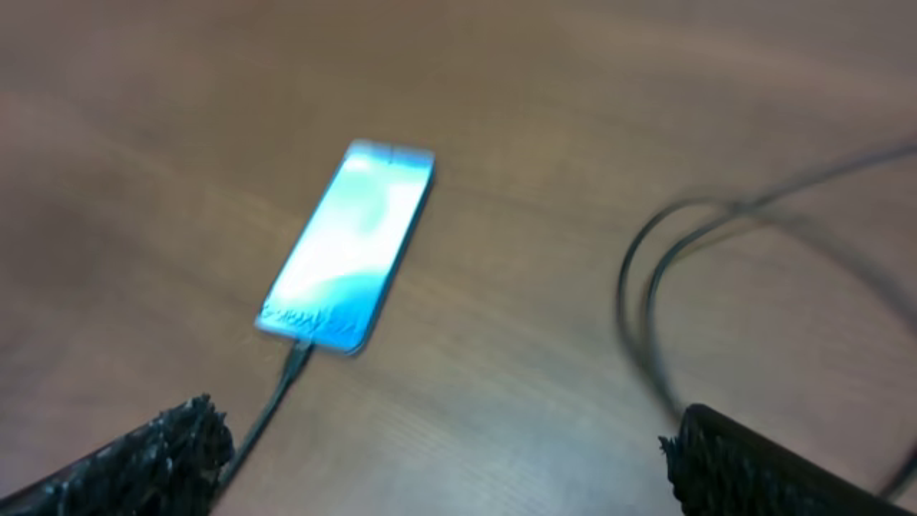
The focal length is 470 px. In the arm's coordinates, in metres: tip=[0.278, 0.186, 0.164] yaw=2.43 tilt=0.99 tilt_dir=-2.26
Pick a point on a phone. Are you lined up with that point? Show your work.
Phone: at (325, 294)
Where the gripper would land if it went straight down: (466, 499)
Gap right in the image ~ -0.091 m
Gap up in the image ~ 0.118 m
Image right, in the arm's axes = (cos(yaw), sin(yaw)) = (cos(2.43), sin(2.43)) = (-0.757, 0.653)
Image up, in the arm's axes = (-sin(yaw), cos(yaw)) = (-0.653, -0.757)
Move = gap right * image right + gap up * image up = -0.091 * (-0.757, 0.653) + 0.118 * (-0.653, -0.757) = (-0.008, -0.149) m
New position = tip + move = (0.278, 0.186) + (-0.008, -0.149) = (0.270, 0.037) m
Distance to move = sqrt((-0.008)**2 + (-0.149)**2) = 0.149 m
Lined up (within 0.02 m)? 0.149 >= 0.02, so no
